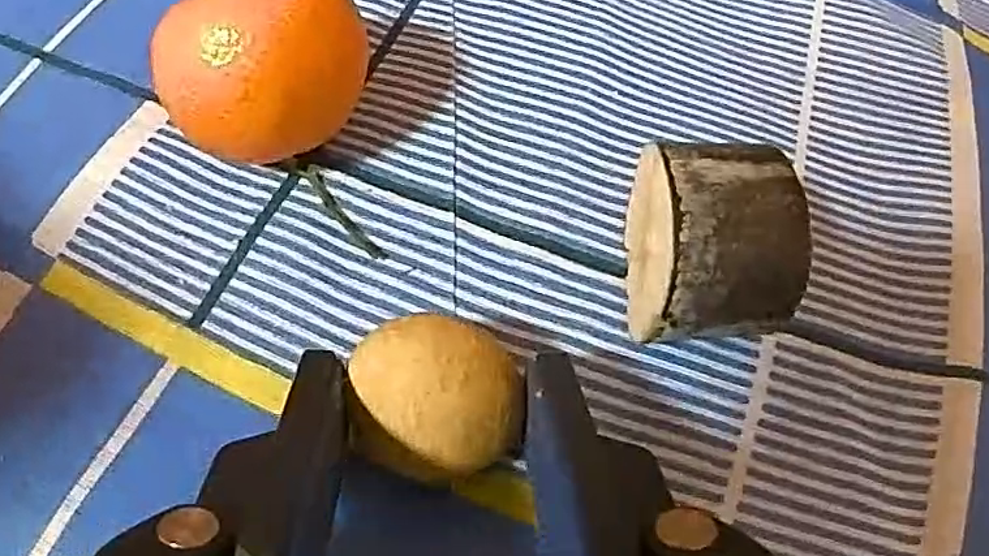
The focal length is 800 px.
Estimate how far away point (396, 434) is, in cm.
10.8
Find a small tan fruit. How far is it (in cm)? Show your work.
Pixel: (435, 395)
Endpoints: (436, 314), (436, 485)
Apparent size = 485 − 314 = 171 px
Actual size ≈ 2.5 cm
Distance from the camera = focal length × actual size ÷ apparent size = 800 × 2.5 ÷ 171 = 11.7 cm
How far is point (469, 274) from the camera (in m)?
0.141
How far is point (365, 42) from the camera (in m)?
0.146
